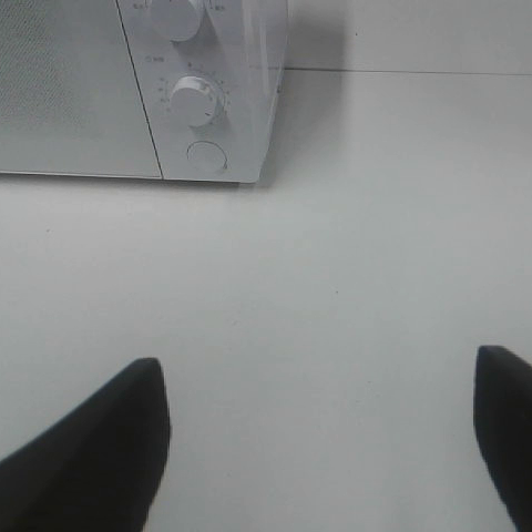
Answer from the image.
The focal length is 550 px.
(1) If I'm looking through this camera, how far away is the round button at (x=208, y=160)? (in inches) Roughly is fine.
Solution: around 20 inches
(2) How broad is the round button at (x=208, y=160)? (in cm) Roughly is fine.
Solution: around 4 centimetres
